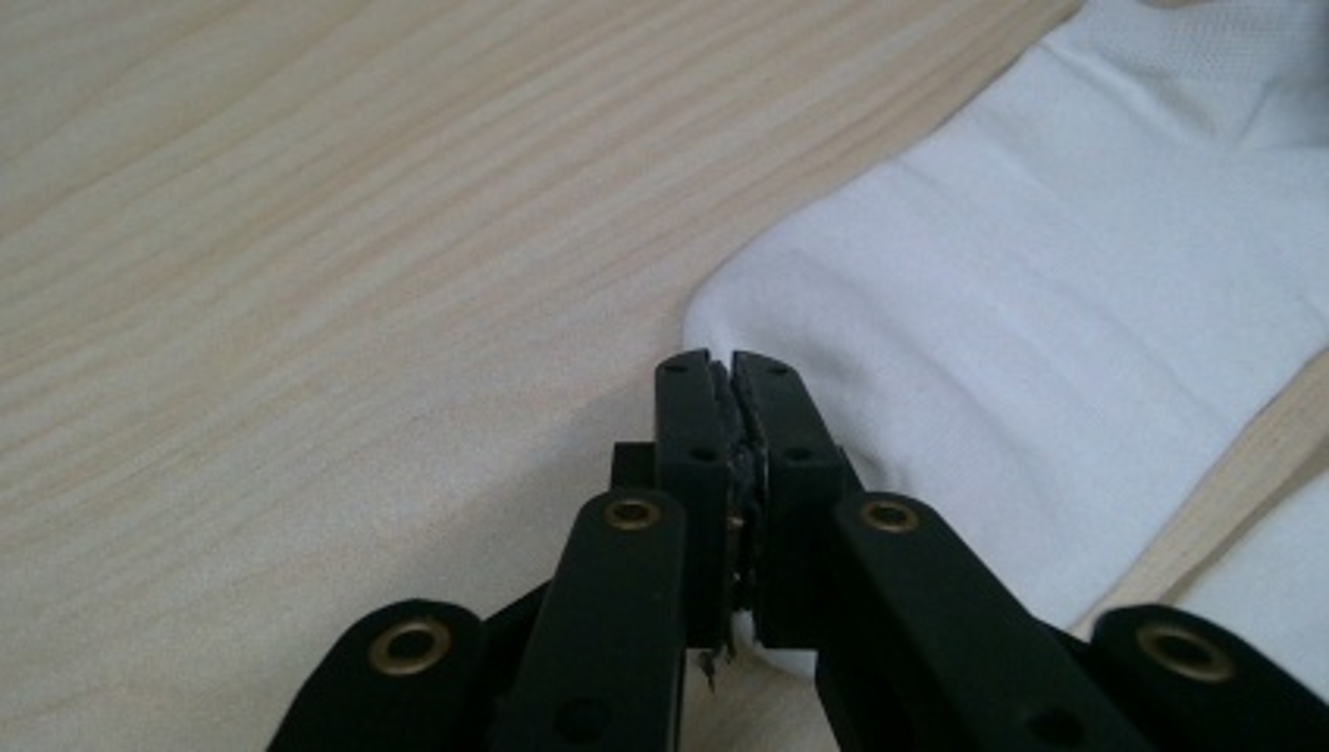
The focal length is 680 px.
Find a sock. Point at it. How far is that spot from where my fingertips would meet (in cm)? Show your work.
Where the fingertips would meet: pixel (722, 421), depth ~ 11.4 cm
Sock: pixel (1039, 305), depth ~ 13.1 cm
Ahead = object depth - fingertip depth = 13.1 - 11.4 = 1.7 cm
Right of the fingertips ~ 6.3 cm
Down from the fingertips ~ -2.1 cm
Distance = sqrt(ahead**2 + right**2 + down**2) = sqrt(1.7**2 + 6.3**2 + (-2.1)**2) = 6.9 cm
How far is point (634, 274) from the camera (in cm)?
12.8
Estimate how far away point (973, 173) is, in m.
0.14
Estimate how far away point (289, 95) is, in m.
0.14
